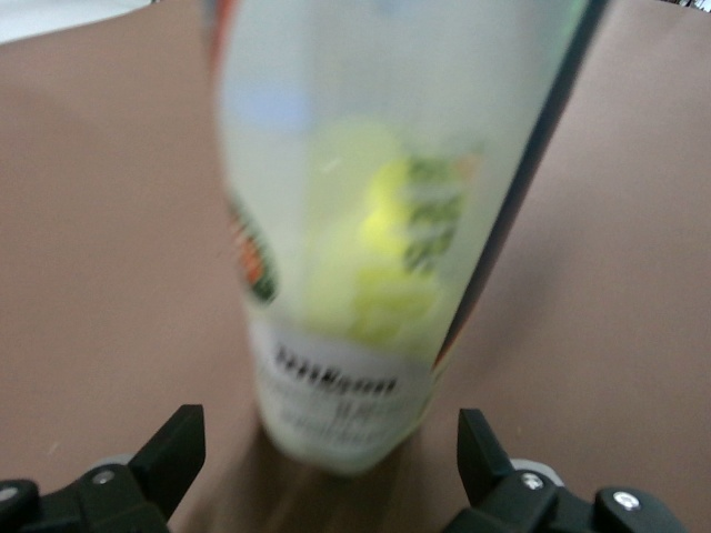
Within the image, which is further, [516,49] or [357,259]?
[357,259]

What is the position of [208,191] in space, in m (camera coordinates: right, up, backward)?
(-0.105, 0.056, -0.299)

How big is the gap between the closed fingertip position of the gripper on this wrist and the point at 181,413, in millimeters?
56

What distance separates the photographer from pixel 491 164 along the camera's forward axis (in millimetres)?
92

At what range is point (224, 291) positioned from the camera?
241 millimetres

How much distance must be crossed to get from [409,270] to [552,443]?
0.482ft

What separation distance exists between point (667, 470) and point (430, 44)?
8.57 inches

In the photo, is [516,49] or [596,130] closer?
[516,49]

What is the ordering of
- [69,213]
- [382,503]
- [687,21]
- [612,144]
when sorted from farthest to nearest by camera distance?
[687,21]
[612,144]
[69,213]
[382,503]

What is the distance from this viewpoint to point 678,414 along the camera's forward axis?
8.43 inches

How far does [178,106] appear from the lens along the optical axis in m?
0.377

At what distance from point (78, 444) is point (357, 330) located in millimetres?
145

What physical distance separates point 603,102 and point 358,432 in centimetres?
49.6

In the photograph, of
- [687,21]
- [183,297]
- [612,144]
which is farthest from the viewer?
[687,21]

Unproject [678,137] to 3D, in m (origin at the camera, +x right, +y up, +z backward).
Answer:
(0.325, 0.137, -0.434)

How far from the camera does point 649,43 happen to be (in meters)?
0.648

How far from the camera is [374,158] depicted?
0.086 metres

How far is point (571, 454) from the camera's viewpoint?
19.5cm

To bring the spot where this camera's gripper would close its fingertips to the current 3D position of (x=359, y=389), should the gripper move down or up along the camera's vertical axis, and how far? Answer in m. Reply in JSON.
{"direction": "up", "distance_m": 0.028}

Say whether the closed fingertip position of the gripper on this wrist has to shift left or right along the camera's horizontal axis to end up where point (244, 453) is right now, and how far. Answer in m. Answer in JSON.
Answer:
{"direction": "left", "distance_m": 0.038}

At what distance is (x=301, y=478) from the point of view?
0.177 meters

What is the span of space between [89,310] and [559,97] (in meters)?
0.233

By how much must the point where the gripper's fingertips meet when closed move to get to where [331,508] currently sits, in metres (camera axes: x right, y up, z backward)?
(-0.001, -0.032, -0.006)

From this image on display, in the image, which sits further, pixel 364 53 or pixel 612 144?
pixel 612 144

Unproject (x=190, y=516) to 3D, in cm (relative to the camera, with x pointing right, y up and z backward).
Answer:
(-6.4, -9.4, -16.3)

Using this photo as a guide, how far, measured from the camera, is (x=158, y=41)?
470mm

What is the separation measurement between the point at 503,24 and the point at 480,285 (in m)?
0.072
